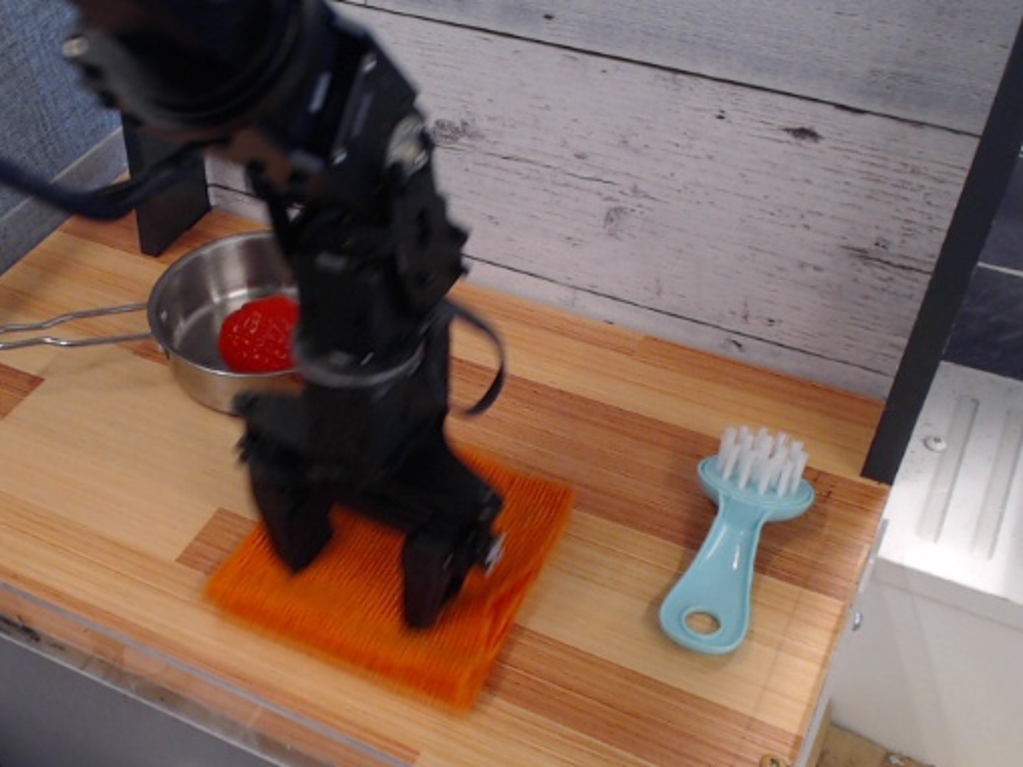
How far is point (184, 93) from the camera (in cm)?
24.5
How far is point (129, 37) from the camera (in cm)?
24.1
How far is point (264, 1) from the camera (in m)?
0.241
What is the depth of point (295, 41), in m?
0.245
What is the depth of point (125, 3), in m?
0.220
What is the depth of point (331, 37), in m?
0.280
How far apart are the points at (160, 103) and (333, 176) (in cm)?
5.0
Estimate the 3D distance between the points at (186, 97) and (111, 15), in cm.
2.3
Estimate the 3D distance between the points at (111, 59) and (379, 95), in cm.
6.6
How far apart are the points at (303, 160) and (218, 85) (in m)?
0.043
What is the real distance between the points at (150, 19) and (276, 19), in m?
0.027
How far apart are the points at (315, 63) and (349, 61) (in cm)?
1.5
